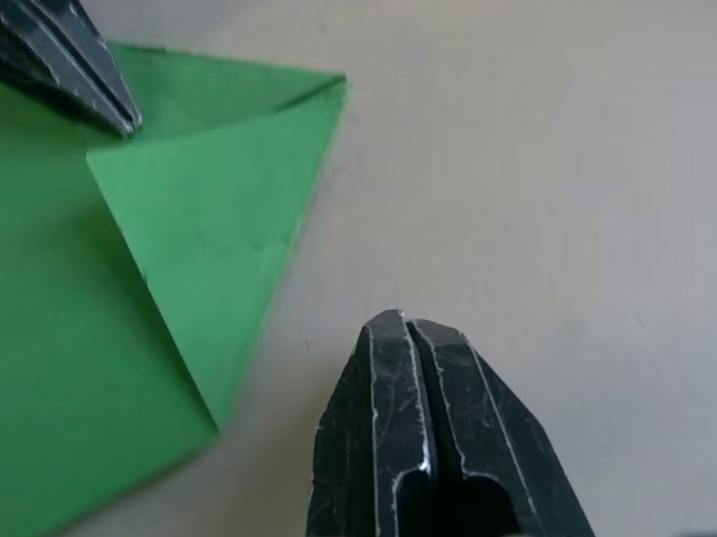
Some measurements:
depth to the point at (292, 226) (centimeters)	12.2
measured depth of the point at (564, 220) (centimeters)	12.3
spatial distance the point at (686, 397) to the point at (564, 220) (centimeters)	4.8
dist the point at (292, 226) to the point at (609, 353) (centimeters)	7.7
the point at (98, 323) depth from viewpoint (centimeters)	10.8
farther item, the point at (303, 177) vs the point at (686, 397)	point at (303, 177)
